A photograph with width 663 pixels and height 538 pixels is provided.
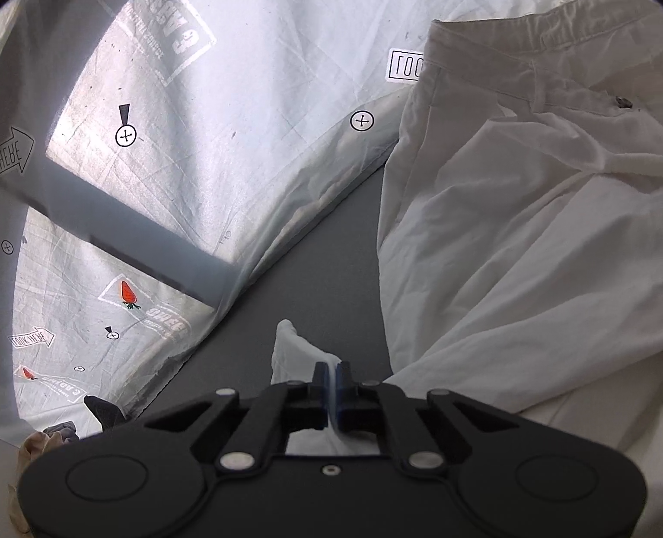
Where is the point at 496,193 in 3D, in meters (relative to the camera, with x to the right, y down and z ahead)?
(0.127, -0.060, 0.219)

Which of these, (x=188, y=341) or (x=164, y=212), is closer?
(x=164, y=212)

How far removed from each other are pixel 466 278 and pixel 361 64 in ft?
0.95

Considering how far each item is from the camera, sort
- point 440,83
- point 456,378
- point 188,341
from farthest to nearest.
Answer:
point 188,341 > point 440,83 > point 456,378

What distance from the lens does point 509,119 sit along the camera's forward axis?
196 millimetres

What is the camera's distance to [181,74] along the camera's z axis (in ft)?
0.88

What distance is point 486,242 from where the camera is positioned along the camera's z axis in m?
0.21

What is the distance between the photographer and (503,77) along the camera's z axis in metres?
0.19

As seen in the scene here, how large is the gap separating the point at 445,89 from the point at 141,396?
802 millimetres

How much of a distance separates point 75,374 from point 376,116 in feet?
2.75

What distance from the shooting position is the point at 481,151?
222mm

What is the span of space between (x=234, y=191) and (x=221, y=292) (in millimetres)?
165

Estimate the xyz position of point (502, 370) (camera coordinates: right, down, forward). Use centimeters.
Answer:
(7.4, 4.3, 11.8)

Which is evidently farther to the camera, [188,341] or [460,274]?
[188,341]

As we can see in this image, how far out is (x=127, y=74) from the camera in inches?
9.72

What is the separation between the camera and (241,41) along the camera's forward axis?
0.27 meters

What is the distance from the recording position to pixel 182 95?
0.28 metres

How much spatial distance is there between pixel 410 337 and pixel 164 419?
6.99 inches

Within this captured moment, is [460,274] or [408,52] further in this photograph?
[408,52]

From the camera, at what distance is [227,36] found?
0.853 ft

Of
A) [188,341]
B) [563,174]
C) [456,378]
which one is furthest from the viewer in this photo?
[188,341]

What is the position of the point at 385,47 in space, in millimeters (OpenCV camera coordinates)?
(65, -274, 320)

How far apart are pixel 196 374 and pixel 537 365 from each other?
1.658ft
